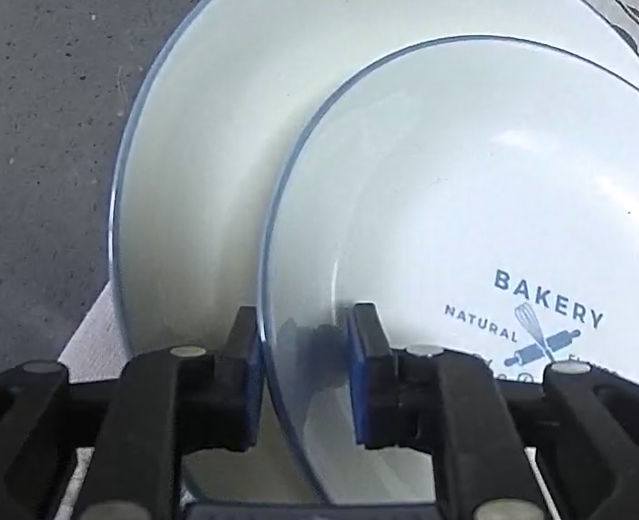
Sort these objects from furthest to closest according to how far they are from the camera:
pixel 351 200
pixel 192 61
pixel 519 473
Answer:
pixel 351 200, pixel 192 61, pixel 519 473

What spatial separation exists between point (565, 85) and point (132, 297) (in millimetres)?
135

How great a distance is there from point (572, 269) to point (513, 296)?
22 mm

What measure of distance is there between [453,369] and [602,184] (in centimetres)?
12.3

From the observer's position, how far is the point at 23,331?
17.2 centimetres

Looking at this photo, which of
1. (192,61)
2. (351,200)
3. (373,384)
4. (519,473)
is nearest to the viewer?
(519,473)

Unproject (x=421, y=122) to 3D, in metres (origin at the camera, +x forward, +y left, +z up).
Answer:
(0.177, -0.028, 0.037)

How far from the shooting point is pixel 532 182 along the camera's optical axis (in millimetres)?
191

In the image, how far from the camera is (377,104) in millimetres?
170

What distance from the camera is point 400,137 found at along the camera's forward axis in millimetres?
175

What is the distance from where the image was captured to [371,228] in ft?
0.571

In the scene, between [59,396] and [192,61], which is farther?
[192,61]

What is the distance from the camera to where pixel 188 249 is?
0.148 m

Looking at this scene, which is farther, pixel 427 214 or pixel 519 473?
pixel 427 214

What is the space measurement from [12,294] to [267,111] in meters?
0.087

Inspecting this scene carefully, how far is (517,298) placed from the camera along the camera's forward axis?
0.611 feet

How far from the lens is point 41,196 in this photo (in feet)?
0.592

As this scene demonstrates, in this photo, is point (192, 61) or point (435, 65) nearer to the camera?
point (192, 61)

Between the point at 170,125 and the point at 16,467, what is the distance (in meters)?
0.093

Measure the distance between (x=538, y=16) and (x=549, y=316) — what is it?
9.5 centimetres

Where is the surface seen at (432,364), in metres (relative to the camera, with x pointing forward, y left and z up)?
(0.104, -0.018, -0.017)

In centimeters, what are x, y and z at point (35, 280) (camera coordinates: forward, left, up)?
(17.6, 7.9, -0.8)

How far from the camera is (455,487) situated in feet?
0.227
